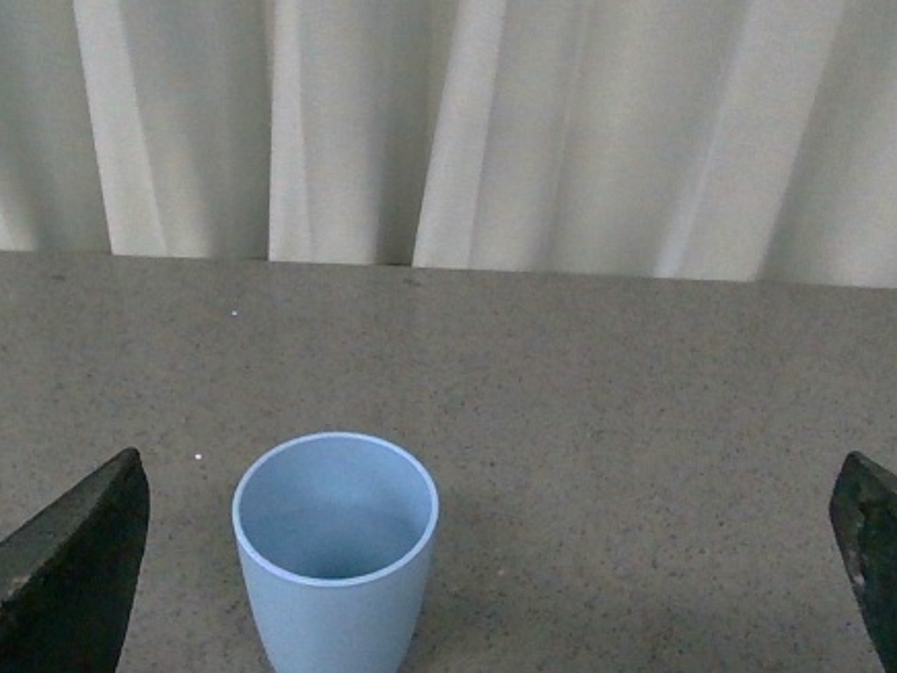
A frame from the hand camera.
Judging by the wrist camera, the tool tip reaches alignment with the blue cup at [336, 511] by moving down.
Compared with the fingertips, the blue cup at [336, 511] sits off to the side by 40 millimeters to the left.
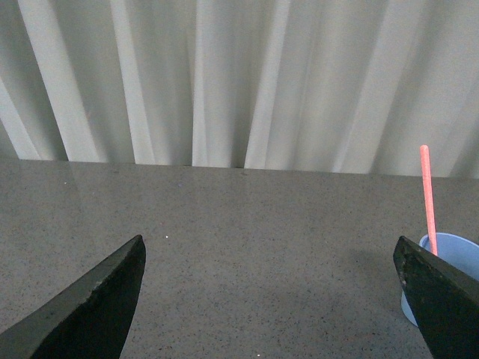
Judging by the wrist camera, the tool tip reaches alignment with the blue cup at [458, 250] by moving down.
Compared with the fingertips, the blue cup at [458, 250] sits off to the side by 251 millimeters to the right.
